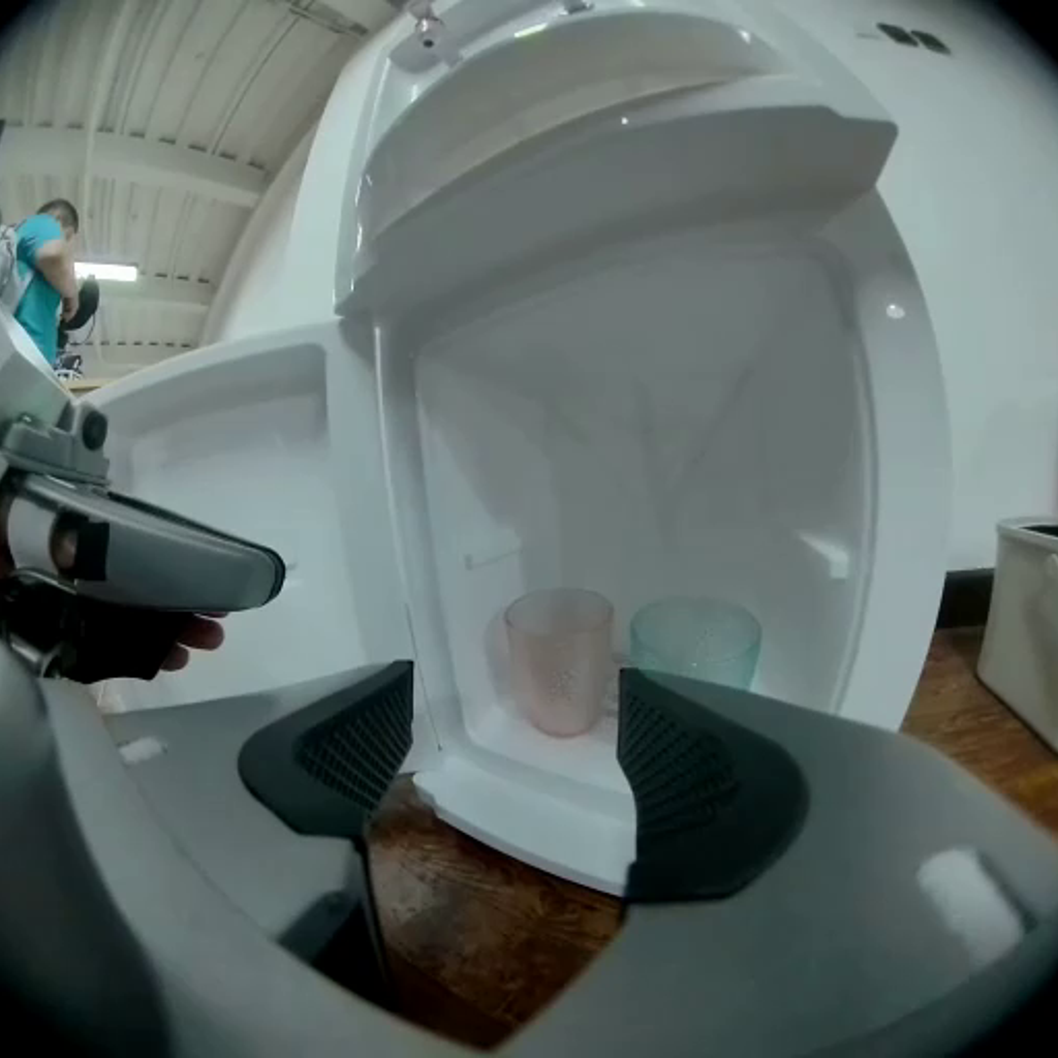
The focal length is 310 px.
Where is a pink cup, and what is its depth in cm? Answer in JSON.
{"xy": [558, 658], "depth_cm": 19.4}
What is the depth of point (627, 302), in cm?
24.6
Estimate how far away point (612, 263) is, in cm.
12.1
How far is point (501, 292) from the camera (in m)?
0.147
